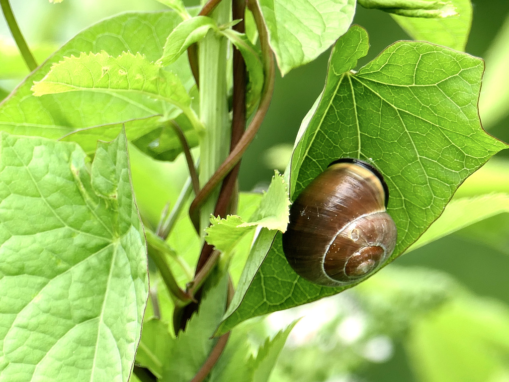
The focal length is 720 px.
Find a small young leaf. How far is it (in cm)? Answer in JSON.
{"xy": [260, 218], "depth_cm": 11.1}
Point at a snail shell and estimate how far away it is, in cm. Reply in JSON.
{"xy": [340, 226], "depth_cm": 12.1}
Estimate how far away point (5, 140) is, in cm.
11.7
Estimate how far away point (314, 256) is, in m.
0.119
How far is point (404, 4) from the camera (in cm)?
11.4
